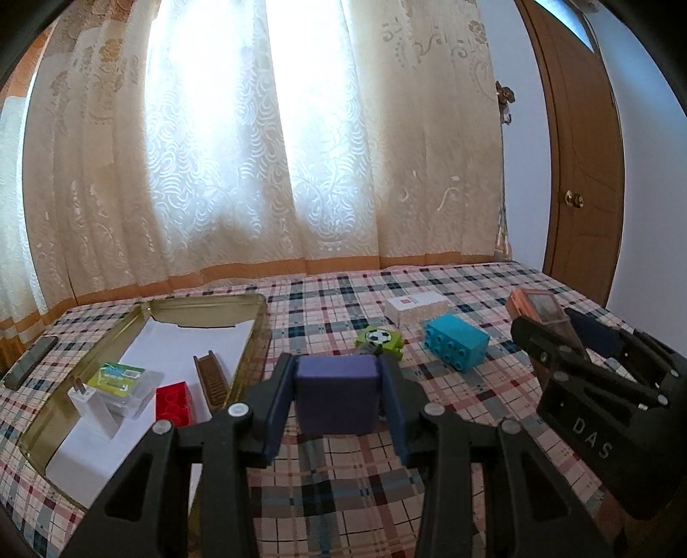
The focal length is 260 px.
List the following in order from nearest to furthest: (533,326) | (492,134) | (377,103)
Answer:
(533,326)
(377,103)
(492,134)

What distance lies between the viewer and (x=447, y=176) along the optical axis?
458 millimetres

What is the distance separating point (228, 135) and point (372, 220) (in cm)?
31.8

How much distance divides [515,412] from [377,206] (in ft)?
1.369

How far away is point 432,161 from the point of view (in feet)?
1.451

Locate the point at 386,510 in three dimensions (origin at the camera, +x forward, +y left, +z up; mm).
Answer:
(123, -32, -139)

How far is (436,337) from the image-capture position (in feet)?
0.876

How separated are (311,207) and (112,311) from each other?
0.463m

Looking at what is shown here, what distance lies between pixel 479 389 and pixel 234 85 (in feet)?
1.866

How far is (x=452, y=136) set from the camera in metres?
0.418

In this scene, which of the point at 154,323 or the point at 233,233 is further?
the point at 233,233

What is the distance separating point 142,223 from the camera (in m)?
0.391

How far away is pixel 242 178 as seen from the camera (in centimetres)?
41.5

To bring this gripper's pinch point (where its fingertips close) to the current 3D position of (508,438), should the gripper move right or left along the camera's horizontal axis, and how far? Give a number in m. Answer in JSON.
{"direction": "right", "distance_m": 0.051}

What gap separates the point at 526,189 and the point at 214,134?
0.803m

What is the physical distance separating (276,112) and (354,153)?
15.7 cm

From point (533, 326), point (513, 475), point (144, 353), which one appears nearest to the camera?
point (513, 475)

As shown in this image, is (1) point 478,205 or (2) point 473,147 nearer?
(2) point 473,147

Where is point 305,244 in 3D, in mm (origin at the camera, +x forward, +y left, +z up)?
(496, 57, 95)

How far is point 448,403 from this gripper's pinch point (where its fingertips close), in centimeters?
14.3

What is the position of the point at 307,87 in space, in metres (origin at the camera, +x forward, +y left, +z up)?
(0.350, 0.049, 0.357)

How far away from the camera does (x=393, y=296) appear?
420 millimetres

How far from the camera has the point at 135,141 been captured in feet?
1.024

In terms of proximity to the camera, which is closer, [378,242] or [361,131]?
[361,131]

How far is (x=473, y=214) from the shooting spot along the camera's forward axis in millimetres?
509

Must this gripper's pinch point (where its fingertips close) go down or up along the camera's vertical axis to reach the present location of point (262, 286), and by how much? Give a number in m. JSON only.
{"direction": "up", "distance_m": 0.047}

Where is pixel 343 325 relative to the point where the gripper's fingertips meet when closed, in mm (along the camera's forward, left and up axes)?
(214, -10, -7)
